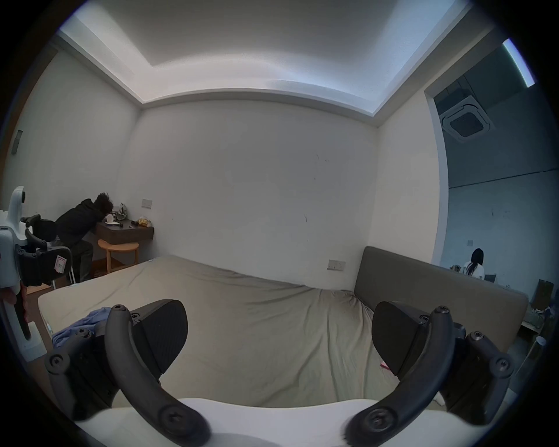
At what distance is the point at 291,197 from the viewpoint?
4.967ft

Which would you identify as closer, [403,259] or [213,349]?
[213,349]

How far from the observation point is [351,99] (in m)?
1.41

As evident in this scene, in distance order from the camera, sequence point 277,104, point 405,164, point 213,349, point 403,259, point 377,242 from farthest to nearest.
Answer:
point 277,104 > point 377,242 > point 405,164 > point 403,259 > point 213,349

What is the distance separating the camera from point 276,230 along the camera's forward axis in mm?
1519

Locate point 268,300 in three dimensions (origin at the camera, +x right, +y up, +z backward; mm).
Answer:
(-81, -553, -1114)

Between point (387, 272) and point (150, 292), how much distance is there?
1625 mm

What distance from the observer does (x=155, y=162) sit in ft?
4.94

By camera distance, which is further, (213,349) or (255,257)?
(255,257)

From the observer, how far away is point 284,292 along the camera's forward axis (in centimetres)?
130.2

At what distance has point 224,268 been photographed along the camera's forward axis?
152.6 cm

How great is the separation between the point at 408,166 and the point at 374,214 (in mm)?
599

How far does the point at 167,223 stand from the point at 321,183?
1.65 m

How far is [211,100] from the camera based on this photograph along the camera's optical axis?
1501mm

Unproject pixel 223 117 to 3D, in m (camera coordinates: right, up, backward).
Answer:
(-0.613, 1.163, -1.502)

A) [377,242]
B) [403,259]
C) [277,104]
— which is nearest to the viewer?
[403,259]

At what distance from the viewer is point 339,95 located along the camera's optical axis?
1.41 metres

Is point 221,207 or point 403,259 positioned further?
point 221,207

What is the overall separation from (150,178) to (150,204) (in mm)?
315

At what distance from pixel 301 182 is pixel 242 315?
1211mm

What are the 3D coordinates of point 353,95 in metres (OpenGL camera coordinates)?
(0.846, 1.488, -1.407)

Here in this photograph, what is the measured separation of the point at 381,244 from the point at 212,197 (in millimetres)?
1627

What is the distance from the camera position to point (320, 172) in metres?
1.51
